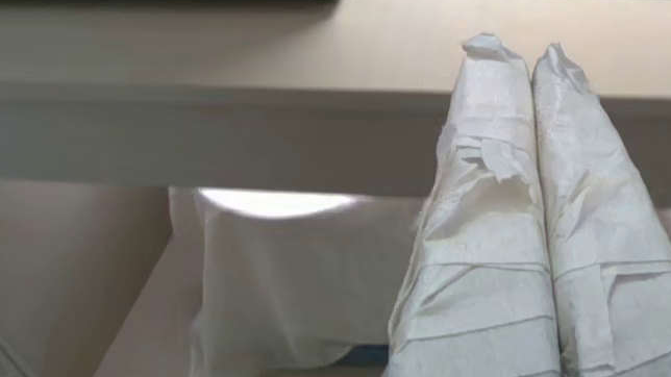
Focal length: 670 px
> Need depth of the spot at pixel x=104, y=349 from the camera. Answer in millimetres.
937
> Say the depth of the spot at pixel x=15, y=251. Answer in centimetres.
77.9
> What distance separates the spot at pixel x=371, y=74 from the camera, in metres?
0.417
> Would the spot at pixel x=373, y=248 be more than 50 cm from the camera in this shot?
yes
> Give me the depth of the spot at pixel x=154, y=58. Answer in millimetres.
466
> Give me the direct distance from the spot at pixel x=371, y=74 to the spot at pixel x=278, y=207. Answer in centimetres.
31.7
